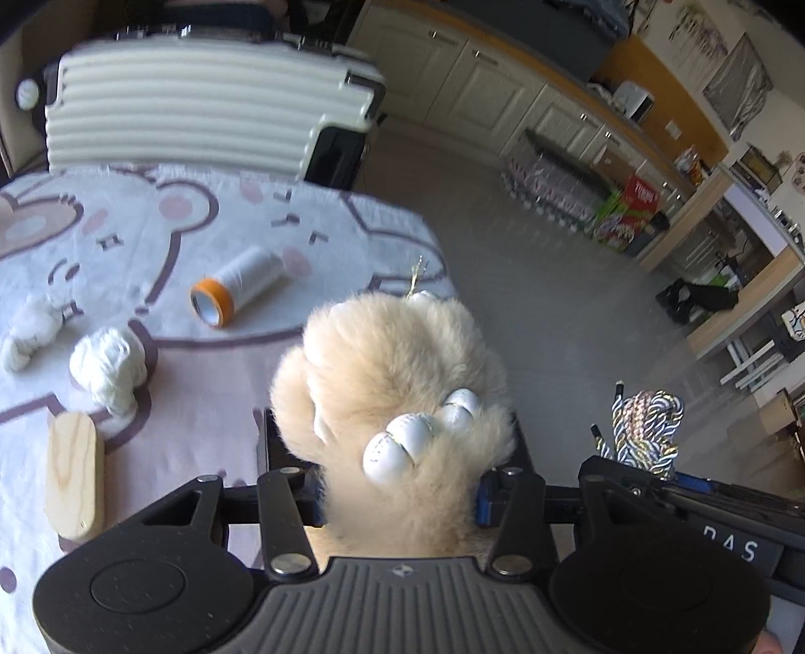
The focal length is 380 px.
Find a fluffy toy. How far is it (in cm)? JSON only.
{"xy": [390, 396], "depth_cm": 10.9}
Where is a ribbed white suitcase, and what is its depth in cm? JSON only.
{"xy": [289, 107], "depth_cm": 37.3}
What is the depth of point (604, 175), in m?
1.26
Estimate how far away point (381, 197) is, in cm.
87.2
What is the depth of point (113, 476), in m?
0.20
